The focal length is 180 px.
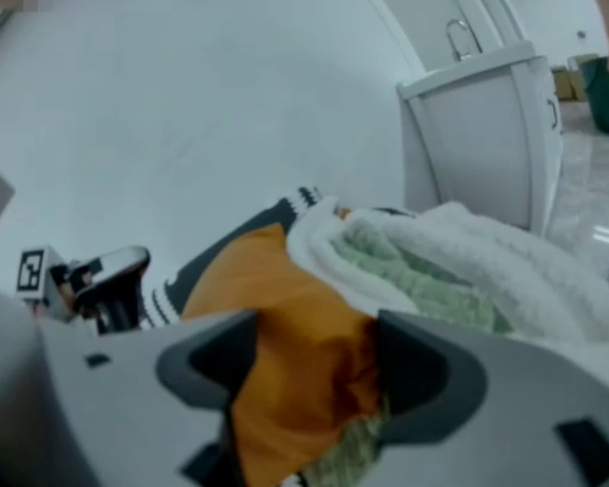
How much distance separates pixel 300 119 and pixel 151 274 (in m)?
0.737

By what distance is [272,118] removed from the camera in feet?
1.601

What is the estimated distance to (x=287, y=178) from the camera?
56.2cm

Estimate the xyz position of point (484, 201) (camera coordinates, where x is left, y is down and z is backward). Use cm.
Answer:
(-72.5, -14.9, -54.0)

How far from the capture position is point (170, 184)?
0.484 m

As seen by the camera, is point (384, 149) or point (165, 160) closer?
point (165, 160)

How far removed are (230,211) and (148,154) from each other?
0.323m

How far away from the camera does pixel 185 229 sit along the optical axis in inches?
21.22

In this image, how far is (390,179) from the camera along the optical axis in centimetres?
64.8

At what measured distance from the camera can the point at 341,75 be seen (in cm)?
47.7

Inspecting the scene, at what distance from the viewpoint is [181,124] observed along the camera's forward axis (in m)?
0.432

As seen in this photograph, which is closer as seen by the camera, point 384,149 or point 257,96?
point 257,96

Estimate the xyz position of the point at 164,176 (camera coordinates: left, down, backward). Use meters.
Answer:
(0.436, -0.193, -0.472)

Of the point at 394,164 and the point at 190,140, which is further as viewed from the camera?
the point at 394,164

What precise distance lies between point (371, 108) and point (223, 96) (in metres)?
0.509

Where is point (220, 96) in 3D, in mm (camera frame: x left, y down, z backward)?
(262, -436, -429)

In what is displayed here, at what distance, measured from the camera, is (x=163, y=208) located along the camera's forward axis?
0.502 meters

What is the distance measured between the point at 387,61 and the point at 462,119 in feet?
1.238

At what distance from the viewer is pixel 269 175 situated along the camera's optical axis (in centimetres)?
54.6

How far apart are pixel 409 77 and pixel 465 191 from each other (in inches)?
21.41

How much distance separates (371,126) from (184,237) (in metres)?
0.753
